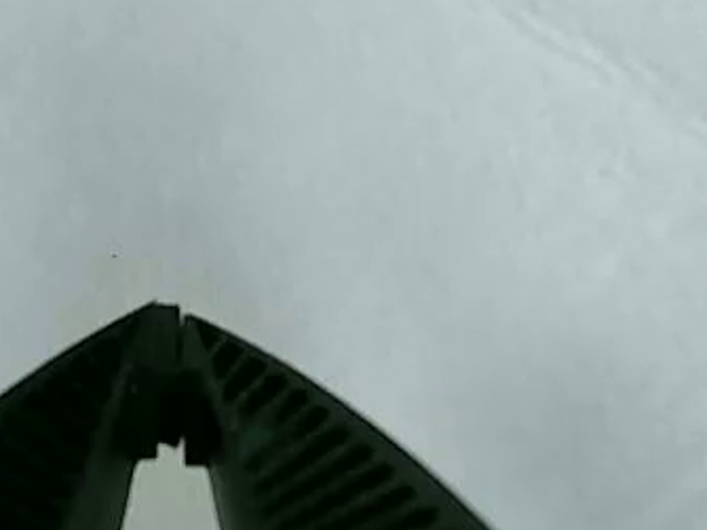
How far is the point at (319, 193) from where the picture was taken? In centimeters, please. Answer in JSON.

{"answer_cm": 23.2}

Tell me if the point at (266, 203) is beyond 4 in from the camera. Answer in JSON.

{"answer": true}

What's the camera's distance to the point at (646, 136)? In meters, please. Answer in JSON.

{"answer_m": 0.236}

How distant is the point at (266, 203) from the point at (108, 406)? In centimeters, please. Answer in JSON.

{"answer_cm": 12.5}

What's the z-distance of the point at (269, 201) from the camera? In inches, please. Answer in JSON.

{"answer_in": 9.1}

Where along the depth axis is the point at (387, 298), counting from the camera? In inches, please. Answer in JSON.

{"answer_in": 8.6}

